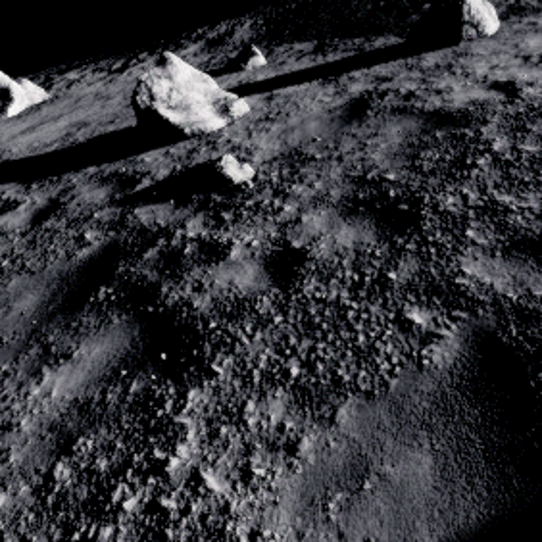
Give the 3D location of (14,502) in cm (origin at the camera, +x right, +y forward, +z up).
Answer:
(-143, 374, -132)

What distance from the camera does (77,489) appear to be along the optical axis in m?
3.67

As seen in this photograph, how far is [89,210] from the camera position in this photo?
7591mm

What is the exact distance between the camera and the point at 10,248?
715 cm

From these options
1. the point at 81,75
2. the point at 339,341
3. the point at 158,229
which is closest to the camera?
the point at 339,341

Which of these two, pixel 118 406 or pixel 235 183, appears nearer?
pixel 118 406

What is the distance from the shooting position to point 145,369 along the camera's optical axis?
4.45 meters

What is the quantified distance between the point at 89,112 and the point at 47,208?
20.0 feet

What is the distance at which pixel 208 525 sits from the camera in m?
3.16

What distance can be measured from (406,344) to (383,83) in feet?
20.6

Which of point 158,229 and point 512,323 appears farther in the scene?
point 158,229

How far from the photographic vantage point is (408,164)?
605 centimetres

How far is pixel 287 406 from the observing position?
3.69 m

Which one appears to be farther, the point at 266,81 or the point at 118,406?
the point at 266,81

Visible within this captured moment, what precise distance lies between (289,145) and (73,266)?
296 cm

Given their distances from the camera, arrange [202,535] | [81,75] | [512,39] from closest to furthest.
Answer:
[202,535] → [512,39] → [81,75]

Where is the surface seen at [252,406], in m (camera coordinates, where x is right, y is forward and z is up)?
(-0.09, 3.78, -0.82)

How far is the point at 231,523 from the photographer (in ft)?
10.2

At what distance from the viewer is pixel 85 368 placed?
4.70 m

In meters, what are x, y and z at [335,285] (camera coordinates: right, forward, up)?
(0.51, 4.63, -0.11)

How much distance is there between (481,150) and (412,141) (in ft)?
3.11

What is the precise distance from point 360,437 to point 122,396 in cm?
175

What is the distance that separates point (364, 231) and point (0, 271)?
3.79m
